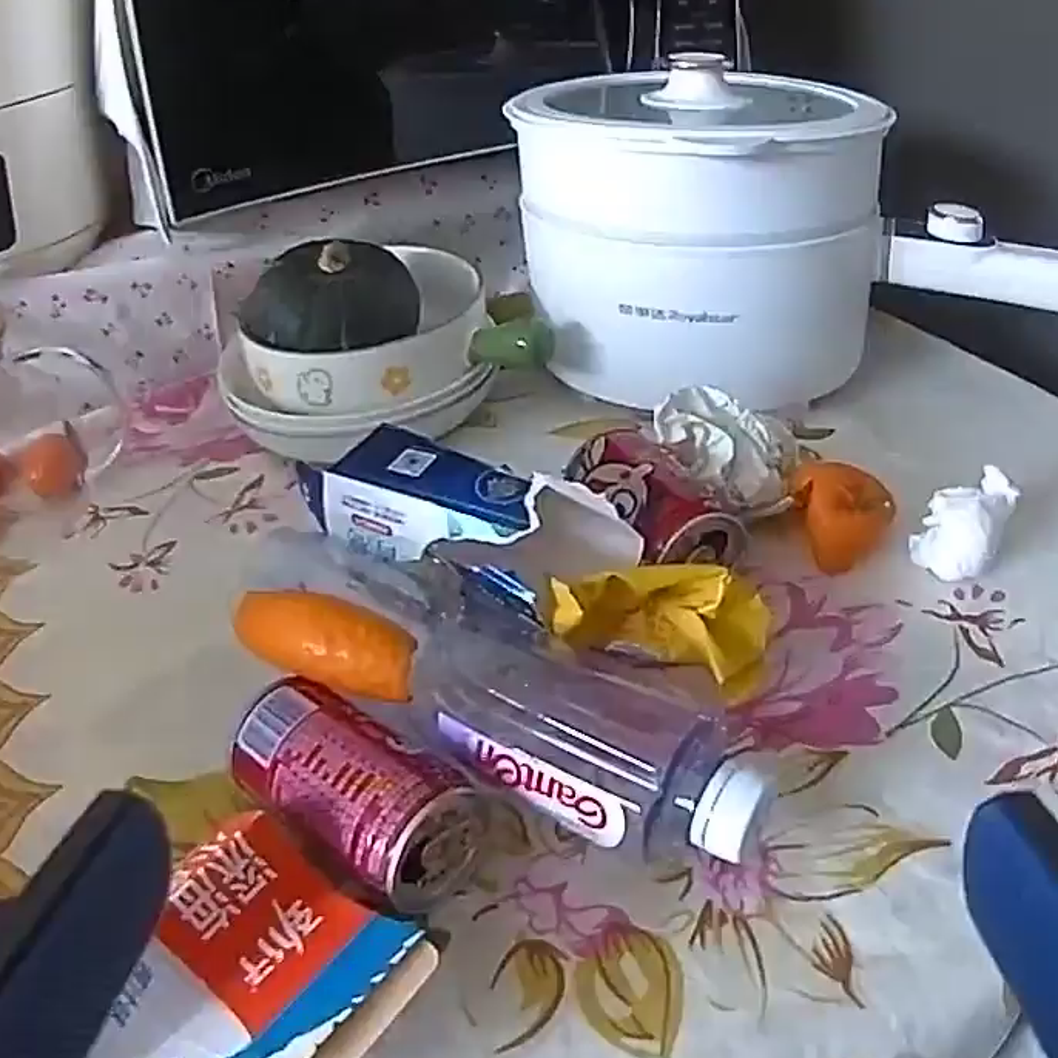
Splitting the image down the middle and listing items per half, on which half's list, right or left, does the yellow wrapper appear?
right
The yellow wrapper sits toward which compass direction, west or east, if this photo was taken with the camera level and looking south?
west
After exchanging the two side halves of this picture, would the right half contain the dark squash?
yes
Does a rightward nudge carry the dark squash away from the centre or toward the centre of the image?
toward the centre
